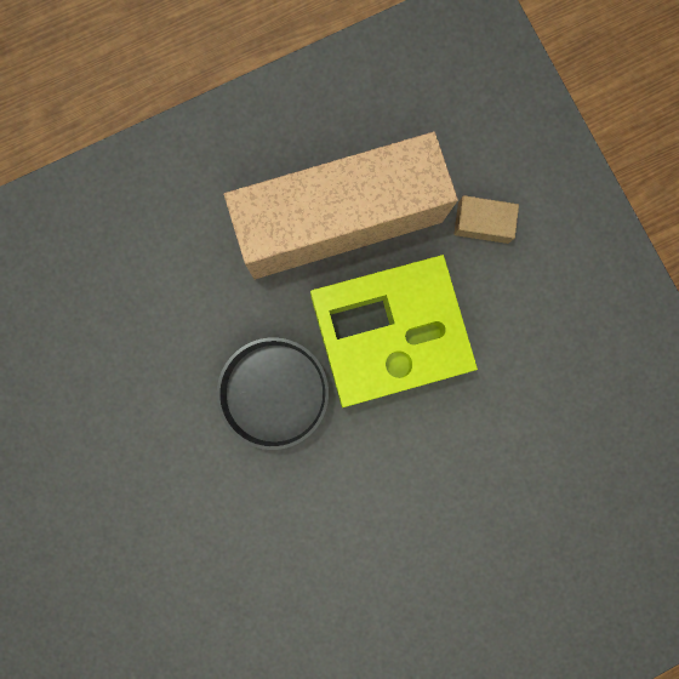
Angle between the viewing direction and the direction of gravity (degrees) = 5 deg
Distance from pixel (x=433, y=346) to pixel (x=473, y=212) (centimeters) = 13 centimeters
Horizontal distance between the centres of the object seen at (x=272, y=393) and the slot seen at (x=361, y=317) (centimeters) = 10 centimeters
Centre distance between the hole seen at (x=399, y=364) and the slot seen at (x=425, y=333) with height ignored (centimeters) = 3 centimeters
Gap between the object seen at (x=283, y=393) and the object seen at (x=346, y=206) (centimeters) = 6 centimeters
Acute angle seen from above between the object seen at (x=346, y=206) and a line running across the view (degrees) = 18 deg
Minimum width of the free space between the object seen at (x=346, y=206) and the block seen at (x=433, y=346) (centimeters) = 3 centimeters
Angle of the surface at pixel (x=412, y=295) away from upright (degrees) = 90 deg
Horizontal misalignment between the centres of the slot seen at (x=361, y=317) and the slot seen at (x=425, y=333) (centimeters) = 6 centimeters
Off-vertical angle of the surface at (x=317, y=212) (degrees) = 90 deg
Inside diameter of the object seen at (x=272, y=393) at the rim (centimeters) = 9 centimeters
